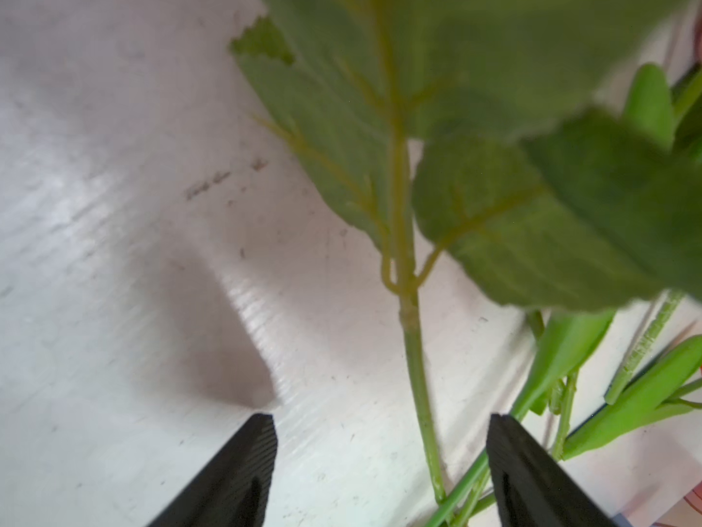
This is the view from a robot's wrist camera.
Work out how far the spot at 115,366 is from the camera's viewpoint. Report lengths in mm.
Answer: The spot at 115,366 sits 84 mm from the camera.
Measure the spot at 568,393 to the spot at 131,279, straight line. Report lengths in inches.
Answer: The segment joining the spot at 568,393 and the spot at 131,279 has a length of 7.1 in.
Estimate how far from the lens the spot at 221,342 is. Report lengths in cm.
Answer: The camera is separated from the spot at 221,342 by 9.0 cm.
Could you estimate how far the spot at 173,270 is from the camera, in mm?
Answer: The spot at 173,270 sits 77 mm from the camera.
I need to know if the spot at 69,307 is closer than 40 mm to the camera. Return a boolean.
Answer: false
